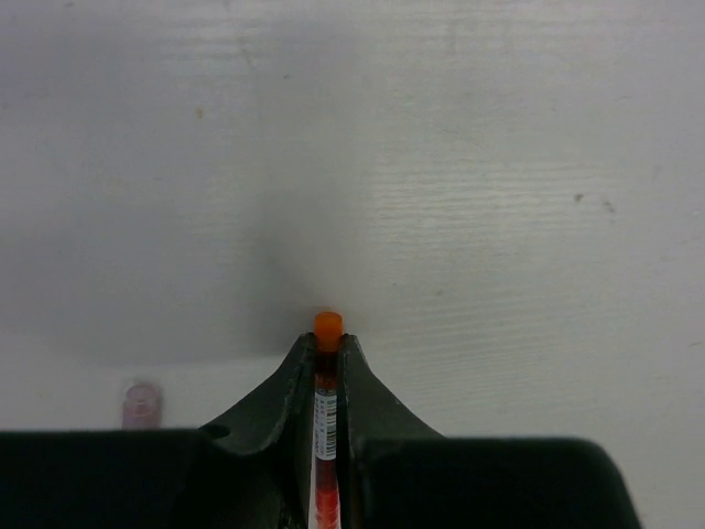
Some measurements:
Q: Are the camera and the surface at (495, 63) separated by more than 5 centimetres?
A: yep
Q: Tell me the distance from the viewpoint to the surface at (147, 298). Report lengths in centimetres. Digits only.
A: 14.2
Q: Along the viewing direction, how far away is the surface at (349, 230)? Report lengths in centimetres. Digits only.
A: 13.8
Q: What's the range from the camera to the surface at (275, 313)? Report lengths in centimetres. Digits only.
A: 14.9
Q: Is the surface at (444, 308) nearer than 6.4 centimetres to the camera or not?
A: nope
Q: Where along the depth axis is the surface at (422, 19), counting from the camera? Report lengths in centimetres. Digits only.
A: 11.3
